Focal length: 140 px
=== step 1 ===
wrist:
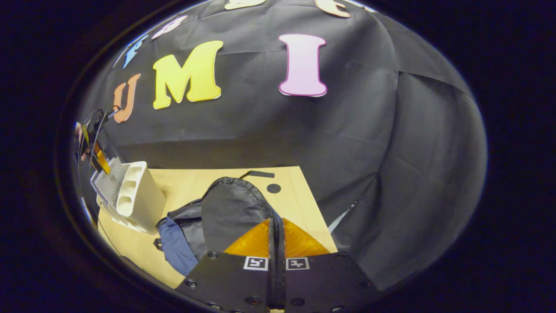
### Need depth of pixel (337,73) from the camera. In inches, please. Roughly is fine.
Pixel (337,73) sits about 15 inches away.

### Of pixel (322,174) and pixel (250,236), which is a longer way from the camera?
The farther one is pixel (322,174).

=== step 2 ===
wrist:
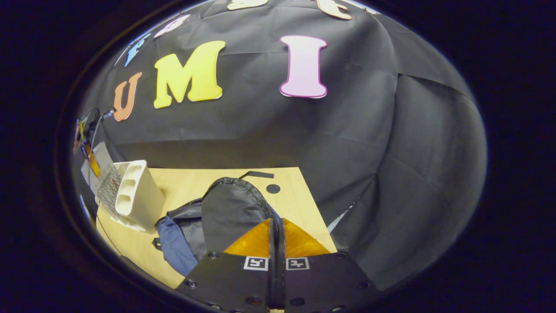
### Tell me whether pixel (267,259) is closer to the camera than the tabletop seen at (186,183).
Yes.

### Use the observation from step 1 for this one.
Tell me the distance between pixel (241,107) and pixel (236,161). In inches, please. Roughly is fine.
~11 inches

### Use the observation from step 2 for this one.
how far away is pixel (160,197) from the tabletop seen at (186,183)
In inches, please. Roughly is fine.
About 6 inches apart.

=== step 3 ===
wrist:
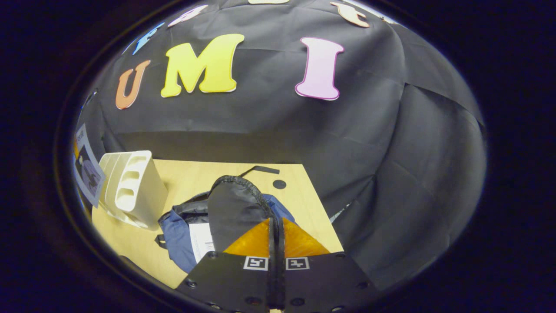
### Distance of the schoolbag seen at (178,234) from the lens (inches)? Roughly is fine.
The camera is 12 inches from the schoolbag seen at (178,234).

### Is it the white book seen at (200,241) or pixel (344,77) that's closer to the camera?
The white book seen at (200,241) is closer to the camera.

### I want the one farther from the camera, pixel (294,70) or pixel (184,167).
That would be pixel (184,167).

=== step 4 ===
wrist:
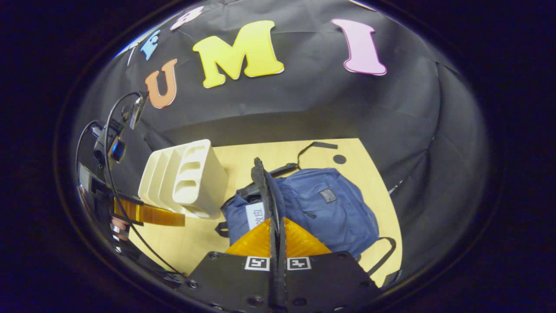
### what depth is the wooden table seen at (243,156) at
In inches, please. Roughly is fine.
Around 27 inches.

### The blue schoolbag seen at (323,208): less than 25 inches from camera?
Yes.

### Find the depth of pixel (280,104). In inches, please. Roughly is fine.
Pixel (280,104) sits about 21 inches away.

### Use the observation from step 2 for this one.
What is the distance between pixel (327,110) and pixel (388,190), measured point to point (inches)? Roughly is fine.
They're about 21 inches apart.

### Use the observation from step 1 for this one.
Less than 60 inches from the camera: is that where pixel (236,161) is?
Yes.

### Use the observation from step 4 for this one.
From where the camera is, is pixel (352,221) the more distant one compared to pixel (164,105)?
No.

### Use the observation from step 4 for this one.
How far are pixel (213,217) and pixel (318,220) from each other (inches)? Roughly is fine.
Just about 13 inches.

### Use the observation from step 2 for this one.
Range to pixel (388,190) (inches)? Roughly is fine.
Its depth is about 21 inches.

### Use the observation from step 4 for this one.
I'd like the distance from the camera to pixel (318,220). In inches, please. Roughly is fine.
Looks like 13 inches.

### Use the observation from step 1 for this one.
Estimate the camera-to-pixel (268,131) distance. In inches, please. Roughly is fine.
21 inches from the camera.

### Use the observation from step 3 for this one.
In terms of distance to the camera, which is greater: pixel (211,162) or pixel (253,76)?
The farther one is pixel (211,162).

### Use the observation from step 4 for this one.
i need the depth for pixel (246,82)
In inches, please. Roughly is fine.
Looks like 18 inches.

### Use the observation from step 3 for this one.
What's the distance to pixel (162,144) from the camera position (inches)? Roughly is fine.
I'd say 22 inches.

